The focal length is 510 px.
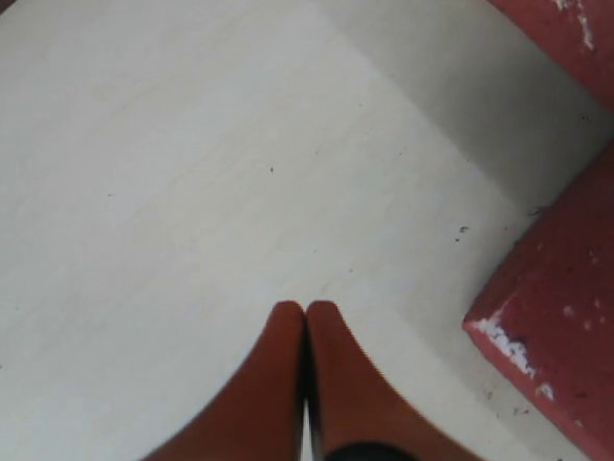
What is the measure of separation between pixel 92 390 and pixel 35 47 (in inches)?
6.32

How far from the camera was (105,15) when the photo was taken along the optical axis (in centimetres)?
24.3

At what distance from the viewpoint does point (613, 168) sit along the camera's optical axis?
0.635 ft

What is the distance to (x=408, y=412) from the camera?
75 millimetres

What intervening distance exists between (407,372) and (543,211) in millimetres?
91

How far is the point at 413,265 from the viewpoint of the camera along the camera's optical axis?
0.738ft

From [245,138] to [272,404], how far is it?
0.171 metres

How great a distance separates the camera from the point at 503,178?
22.8cm

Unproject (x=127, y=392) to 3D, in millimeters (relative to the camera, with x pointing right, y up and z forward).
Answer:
(-76, -68, 222)

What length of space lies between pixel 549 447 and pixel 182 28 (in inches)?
9.49

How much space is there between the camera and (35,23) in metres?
0.244

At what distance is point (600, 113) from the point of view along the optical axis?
0.754 ft

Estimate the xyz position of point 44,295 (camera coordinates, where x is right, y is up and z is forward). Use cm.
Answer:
(-11.5, -2.8, 22.7)

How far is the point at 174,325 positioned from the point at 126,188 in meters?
0.065

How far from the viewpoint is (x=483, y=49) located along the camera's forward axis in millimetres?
234

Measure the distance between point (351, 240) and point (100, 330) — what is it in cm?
11.5

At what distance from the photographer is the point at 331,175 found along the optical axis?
0.230m

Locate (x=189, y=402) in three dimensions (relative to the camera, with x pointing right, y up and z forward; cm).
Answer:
(-4.9, -7.2, 22.1)
